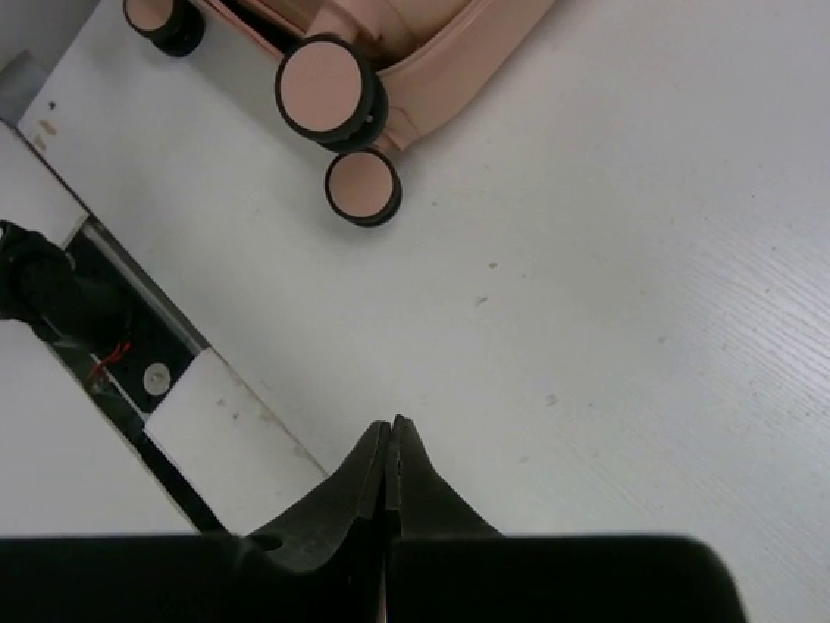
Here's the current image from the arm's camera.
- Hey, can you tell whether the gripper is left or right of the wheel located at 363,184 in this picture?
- right
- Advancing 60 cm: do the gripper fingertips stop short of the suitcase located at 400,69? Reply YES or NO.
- NO
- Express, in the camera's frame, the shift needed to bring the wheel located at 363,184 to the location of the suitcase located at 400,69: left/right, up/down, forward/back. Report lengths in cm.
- 2.8 cm to the right, 4.8 cm up and 7.1 cm back
